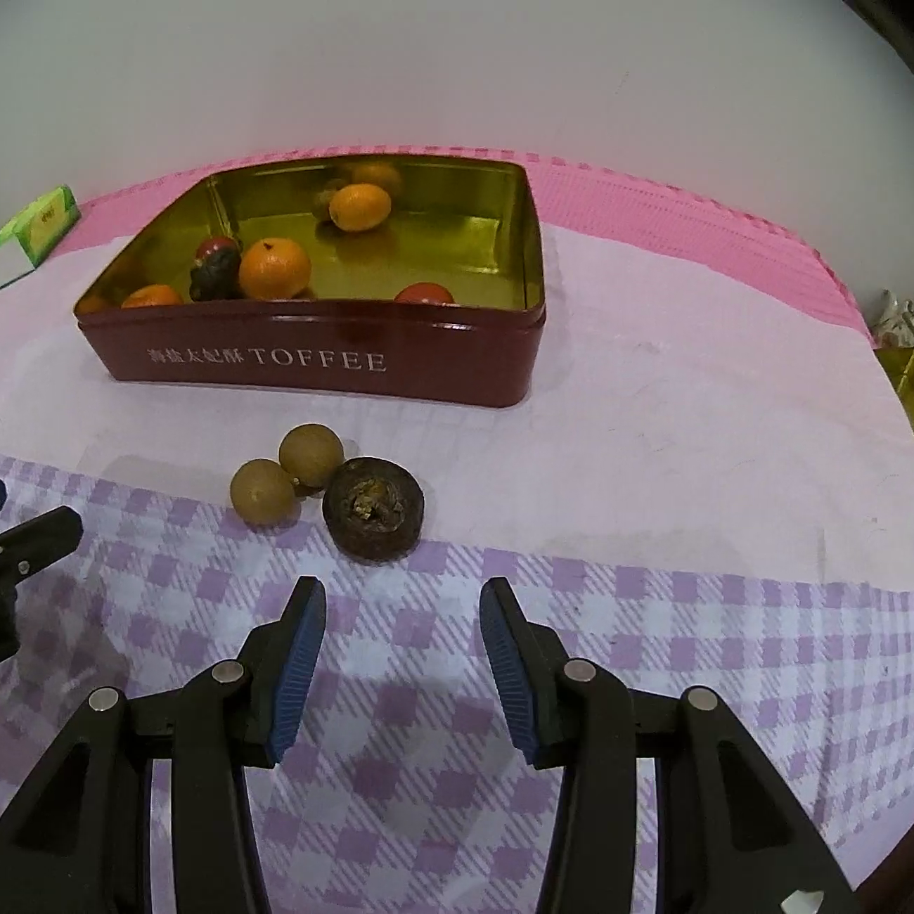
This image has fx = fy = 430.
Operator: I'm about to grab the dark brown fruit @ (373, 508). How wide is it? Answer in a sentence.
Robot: For the dark brown fruit @ (373, 508), the width is 0.035 m.
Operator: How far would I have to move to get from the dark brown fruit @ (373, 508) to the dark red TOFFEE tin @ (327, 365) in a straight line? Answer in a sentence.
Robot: A straight line from the dark brown fruit @ (373, 508) to the dark red TOFFEE tin @ (327, 365) would be 0.072 m long.
